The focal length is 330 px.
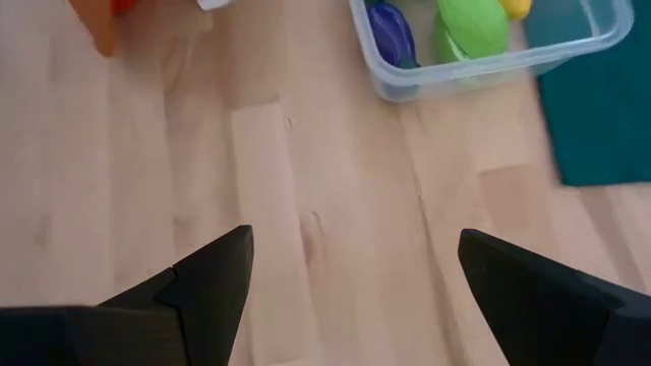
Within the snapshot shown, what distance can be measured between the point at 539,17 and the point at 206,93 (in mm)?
274

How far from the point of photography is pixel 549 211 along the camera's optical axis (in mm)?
244

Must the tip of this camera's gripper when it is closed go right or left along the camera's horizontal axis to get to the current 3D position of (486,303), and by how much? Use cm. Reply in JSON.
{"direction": "right", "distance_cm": 3.6}

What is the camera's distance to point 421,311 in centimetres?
22.9

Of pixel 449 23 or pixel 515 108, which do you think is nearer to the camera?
pixel 449 23

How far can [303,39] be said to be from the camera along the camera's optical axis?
28.0 cm

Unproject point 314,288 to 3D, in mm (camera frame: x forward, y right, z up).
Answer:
(233, -5, -72)

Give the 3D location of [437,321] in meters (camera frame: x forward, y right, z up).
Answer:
(0.228, 0.080, -0.094)

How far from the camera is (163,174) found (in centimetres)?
25.3

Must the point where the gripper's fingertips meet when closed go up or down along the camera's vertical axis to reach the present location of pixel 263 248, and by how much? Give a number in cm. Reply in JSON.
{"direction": "down", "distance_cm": 2.7}

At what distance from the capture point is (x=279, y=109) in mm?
265

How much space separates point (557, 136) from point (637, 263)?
4.15 inches

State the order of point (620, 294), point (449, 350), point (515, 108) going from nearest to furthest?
1. point (620, 294)
2. point (449, 350)
3. point (515, 108)

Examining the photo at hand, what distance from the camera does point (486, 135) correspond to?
25.9 centimetres

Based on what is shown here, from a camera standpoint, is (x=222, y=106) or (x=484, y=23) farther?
(x=222, y=106)

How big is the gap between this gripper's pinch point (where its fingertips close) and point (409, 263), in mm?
143

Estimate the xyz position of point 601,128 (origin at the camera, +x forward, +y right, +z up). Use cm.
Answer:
(25.7, 21.9, 4.4)

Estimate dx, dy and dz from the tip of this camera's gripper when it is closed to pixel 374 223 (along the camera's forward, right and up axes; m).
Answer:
(0.134, 0.028, -0.009)

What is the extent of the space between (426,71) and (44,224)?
0.29 meters

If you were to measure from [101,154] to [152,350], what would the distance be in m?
0.26

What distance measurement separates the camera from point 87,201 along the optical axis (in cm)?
24.8

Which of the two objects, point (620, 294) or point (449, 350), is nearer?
point (620, 294)

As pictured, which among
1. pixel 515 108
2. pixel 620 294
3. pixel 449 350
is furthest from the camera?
pixel 515 108

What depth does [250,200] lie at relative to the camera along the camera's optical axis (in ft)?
0.81

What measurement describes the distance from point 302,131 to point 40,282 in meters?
0.22

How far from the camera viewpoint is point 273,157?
256mm

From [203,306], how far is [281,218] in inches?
6.88
